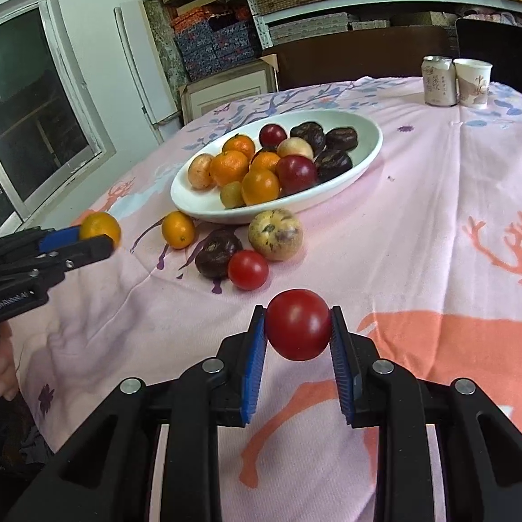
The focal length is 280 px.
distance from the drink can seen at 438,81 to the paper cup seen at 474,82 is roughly 6.5 cm
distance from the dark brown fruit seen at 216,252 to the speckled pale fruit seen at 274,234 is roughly 5.3 cm
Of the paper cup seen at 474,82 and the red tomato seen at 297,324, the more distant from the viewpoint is the paper cup.
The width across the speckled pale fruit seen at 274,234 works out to 4.0 cm.
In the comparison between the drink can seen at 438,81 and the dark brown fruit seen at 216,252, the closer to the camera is the dark brown fruit.
